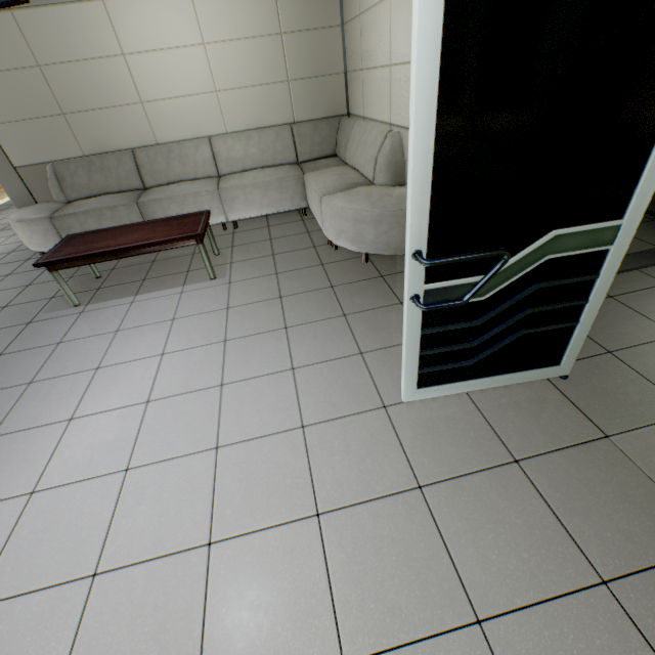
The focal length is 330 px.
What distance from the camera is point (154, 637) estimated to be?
1245 millimetres

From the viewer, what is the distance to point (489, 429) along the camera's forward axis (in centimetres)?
177

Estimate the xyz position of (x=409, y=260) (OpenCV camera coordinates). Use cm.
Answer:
(35, -29, 140)

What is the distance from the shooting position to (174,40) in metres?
4.11

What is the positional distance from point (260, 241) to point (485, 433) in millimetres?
3507

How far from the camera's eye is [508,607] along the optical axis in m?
1.20

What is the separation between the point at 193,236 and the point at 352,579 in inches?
119

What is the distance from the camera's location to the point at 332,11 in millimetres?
4246

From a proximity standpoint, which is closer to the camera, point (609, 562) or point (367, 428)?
point (609, 562)

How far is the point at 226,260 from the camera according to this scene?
3926 mm

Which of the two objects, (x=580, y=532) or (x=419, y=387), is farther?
(x=419, y=387)

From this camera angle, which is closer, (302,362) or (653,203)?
(302,362)

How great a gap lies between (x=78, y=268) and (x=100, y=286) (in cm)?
86

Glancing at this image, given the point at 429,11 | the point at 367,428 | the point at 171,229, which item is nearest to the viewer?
the point at 429,11

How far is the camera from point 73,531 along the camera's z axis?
5.23 feet

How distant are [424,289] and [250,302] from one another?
198cm

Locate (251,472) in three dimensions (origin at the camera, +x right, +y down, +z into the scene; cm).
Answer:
(-40, 77, 173)

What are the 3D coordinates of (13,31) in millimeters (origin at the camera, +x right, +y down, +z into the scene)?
(-3639, -3437, 3799)

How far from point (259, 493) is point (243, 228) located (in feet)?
12.9

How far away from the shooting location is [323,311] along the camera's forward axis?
283 centimetres

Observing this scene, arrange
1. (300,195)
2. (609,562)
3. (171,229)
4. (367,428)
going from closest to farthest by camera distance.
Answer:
1. (609,562)
2. (367,428)
3. (171,229)
4. (300,195)

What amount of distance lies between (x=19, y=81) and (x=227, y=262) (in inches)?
137

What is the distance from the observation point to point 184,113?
4.55 m
